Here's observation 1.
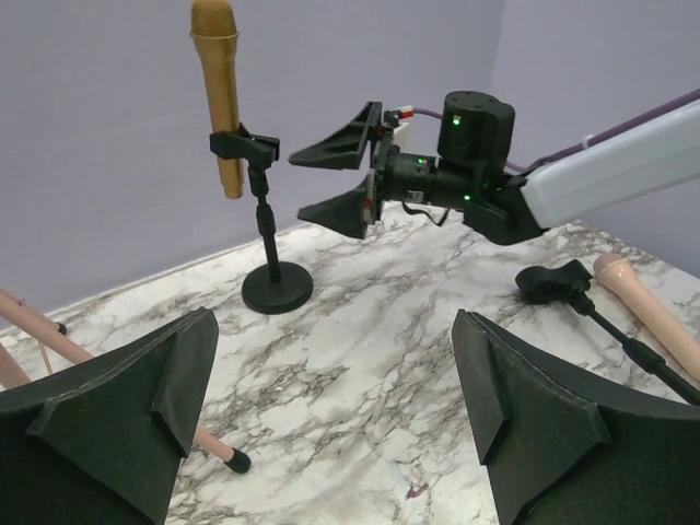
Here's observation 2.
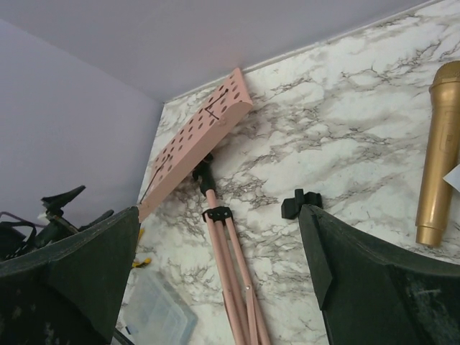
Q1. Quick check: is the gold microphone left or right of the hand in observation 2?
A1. Right

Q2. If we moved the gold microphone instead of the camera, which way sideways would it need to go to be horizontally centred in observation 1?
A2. Right

